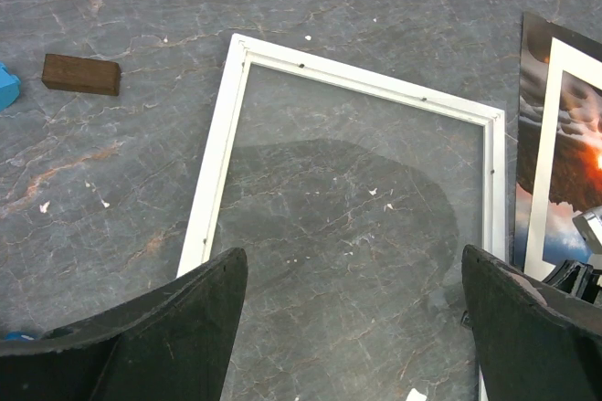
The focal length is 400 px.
Robot, how far forward along the approach axis is the small brown block at (73, 73) from your fingertips? 0.252 metres
Would you need to slide right to line up with the small brown block at (73, 73)? no
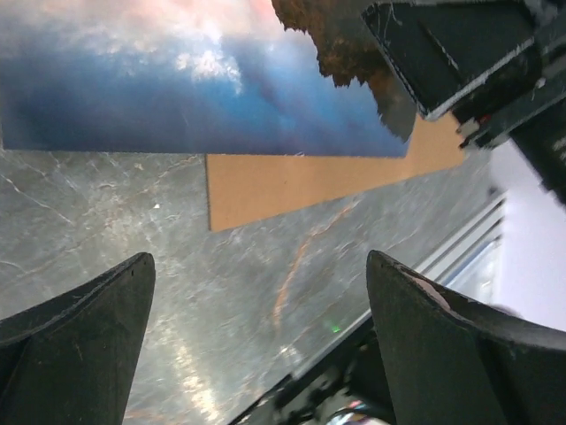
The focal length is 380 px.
Robot, how far forward along the approach axis is the thin brown backing board at (263, 186) from your fingertips? 0.092 metres
